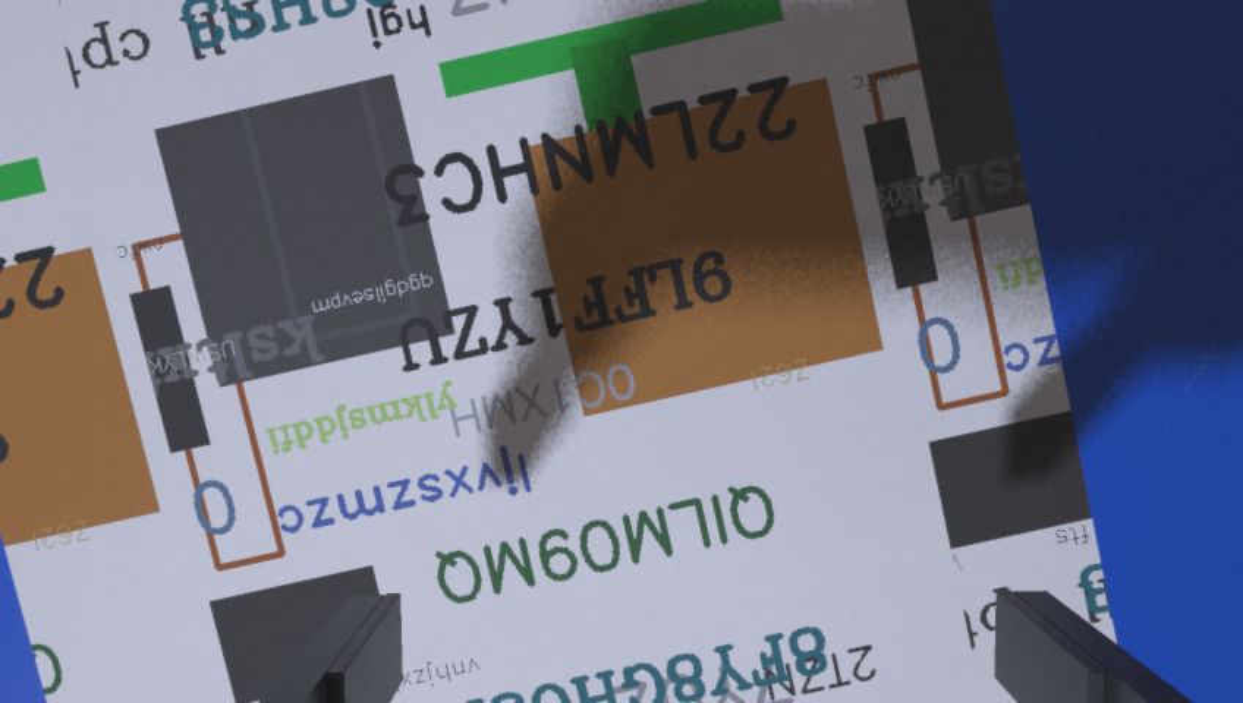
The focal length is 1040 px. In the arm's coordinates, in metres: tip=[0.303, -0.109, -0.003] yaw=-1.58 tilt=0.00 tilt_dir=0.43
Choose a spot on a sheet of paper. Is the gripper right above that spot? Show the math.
Sheet of paper: at (526, 347)
Going straight down, the gripper lands at: (682, 552)
Gap right in the picture: about -0.030 m
Gap up in the picture: about 0.041 m
Picture right, in the arm's axes = (cos(yaw), sin(yaw)) = (cos(-1.58), sin(-1.58)) = (-0.009, -1.000)
Picture up, in the arm's axes = (-sin(yaw), cos(yaw)) = (1.000, -0.009)
Move = gap right * picture right + gap up * picture up = -0.030 * (-0.009, -1.000) + 0.041 * (1.000, -0.009) = (0.041, 0.030) m
Target = tip + move = (0.303, -0.109) + (0.041, 0.030) = (0.344, -0.079) m
Distance to move = sqrt(0.041^2 + 0.030^2) = 0.051 m
Lined up (within 0.02 m)? 0.051 >= 0.02, so no
